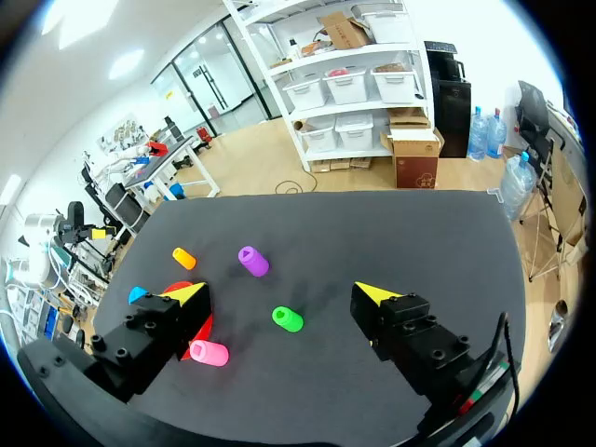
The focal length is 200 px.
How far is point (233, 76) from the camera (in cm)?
288.6
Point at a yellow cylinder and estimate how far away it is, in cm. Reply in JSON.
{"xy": [181, 255], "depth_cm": 40.0}
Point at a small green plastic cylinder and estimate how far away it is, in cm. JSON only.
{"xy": [284, 317], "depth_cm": 22.6}
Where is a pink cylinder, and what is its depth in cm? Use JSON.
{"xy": [214, 354], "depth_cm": 22.7}
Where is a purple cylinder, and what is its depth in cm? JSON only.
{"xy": [249, 256], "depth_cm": 31.6}
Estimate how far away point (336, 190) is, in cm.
149.4
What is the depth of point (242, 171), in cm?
226.8
